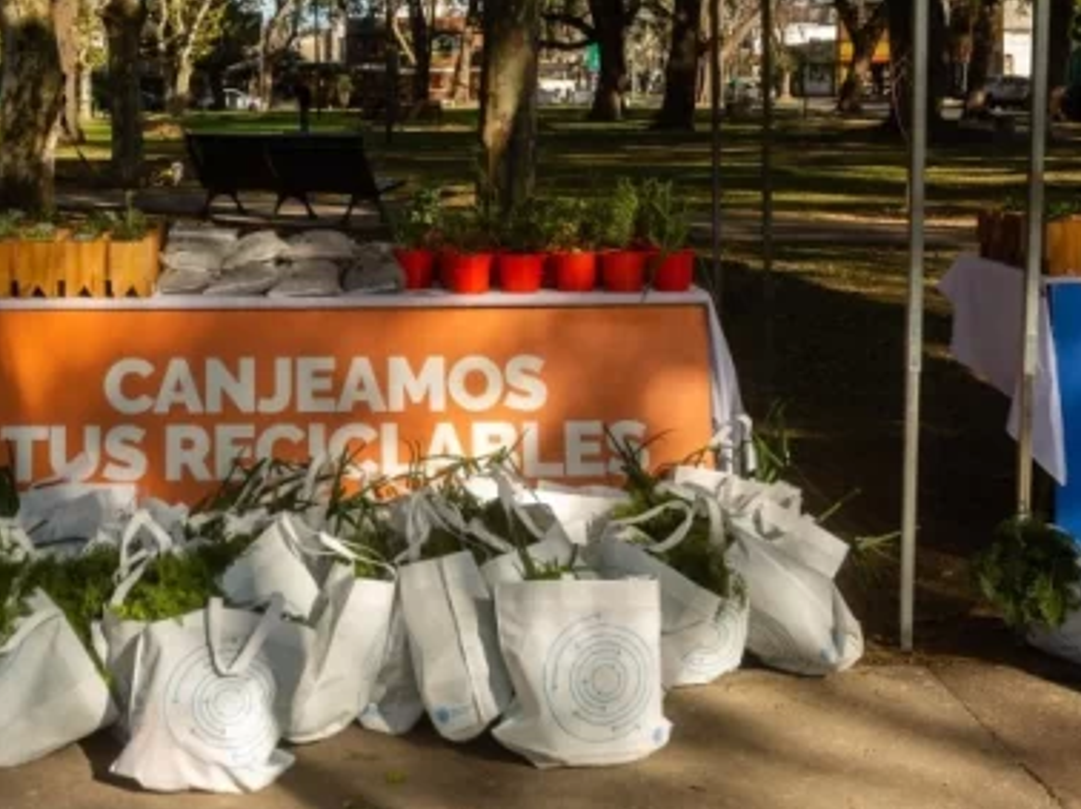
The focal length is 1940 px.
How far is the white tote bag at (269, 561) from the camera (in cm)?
494.9
